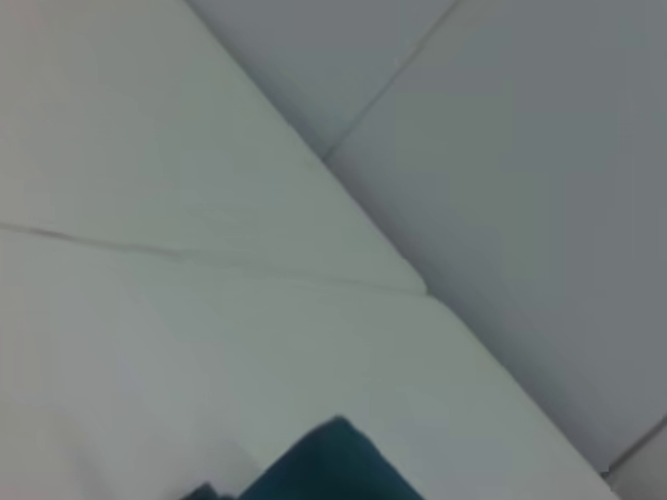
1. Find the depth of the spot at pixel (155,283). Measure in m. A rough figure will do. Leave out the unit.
0.53
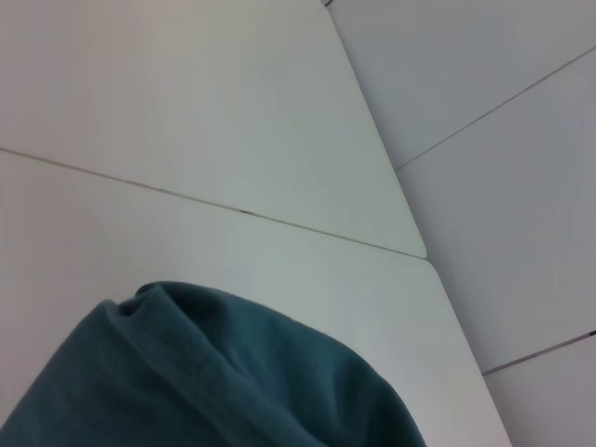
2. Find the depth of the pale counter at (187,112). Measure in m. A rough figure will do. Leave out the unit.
0.60
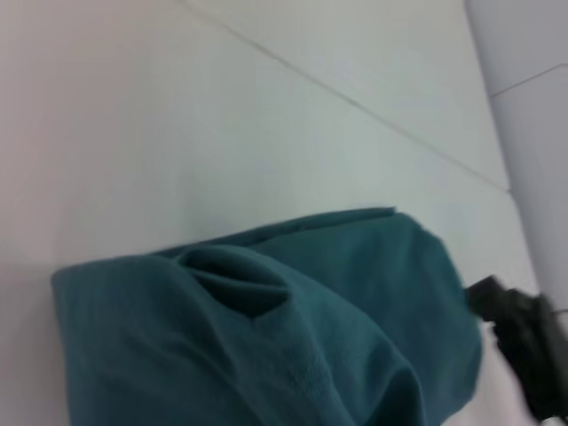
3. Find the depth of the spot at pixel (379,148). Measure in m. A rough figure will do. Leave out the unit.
0.58
